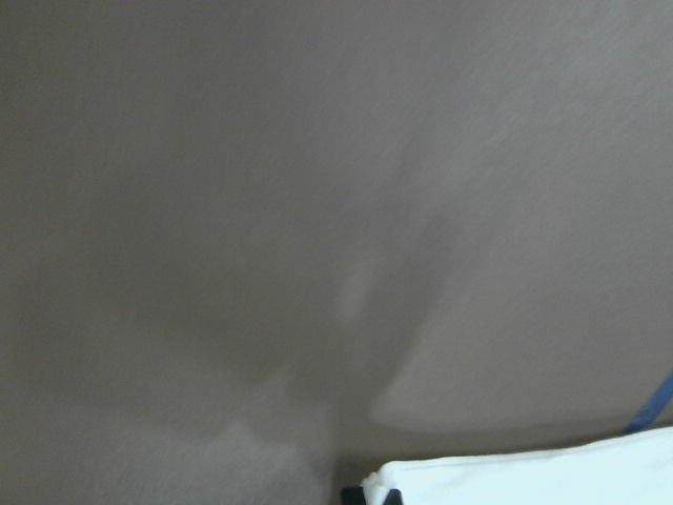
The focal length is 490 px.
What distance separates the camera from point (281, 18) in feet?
0.49

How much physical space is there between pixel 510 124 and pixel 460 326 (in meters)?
0.08

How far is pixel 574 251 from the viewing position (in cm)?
19.1

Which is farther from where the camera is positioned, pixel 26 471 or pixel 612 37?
pixel 612 37

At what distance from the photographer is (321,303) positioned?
0.553ft

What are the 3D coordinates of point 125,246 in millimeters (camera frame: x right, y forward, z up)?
(-65, 150, 3)

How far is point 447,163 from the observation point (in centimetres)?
17.2

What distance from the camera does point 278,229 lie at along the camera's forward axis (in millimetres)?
159

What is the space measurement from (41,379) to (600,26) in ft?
0.74

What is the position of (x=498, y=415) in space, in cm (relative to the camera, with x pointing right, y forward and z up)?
(6.5, 19.5, -6.4)

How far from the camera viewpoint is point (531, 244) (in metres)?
0.19

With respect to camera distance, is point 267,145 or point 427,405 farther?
point 427,405

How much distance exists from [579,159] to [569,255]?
0.04 m

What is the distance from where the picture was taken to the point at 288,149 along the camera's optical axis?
0.511 feet

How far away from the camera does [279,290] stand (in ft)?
0.54

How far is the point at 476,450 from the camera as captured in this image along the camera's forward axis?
19.5 cm

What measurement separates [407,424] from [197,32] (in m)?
0.15

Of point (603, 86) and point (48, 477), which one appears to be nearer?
point (48, 477)

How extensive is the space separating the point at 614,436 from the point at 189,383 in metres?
0.18

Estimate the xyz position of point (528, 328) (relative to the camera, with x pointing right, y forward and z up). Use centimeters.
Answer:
(7.5, 19.2, -2.9)

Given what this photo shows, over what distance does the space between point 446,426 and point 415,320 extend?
4.6 centimetres
